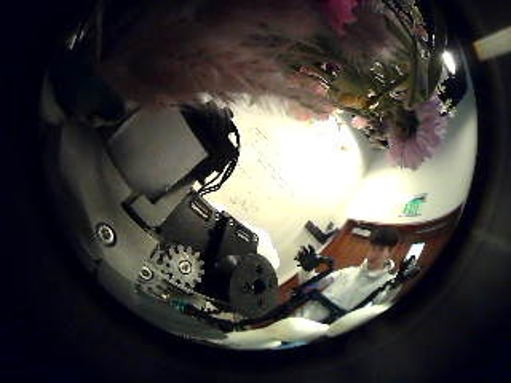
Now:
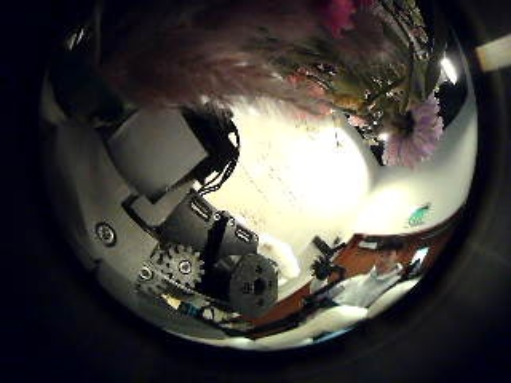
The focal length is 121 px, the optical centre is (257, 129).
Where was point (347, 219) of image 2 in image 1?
[340, 206]
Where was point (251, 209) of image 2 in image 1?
[242, 196]
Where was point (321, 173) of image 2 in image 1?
[314, 159]
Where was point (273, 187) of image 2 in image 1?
[264, 174]
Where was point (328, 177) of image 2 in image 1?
[320, 164]
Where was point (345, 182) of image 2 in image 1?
[339, 169]
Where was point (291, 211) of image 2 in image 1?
[283, 198]
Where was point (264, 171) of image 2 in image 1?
[254, 158]
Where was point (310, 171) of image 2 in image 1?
[302, 157]
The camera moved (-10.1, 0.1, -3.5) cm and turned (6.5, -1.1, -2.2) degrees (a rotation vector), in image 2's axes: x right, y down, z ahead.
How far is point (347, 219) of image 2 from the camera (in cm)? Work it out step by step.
In image 1: (340, 206)
Lens distortion: too large to triangulate
Estimated depth ≈ 113.4 cm
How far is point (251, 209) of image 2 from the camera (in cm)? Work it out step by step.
In image 1: (242, 196)
Lens distortion: too large to triangulate
Estimated depth ≈ 113.1 cm
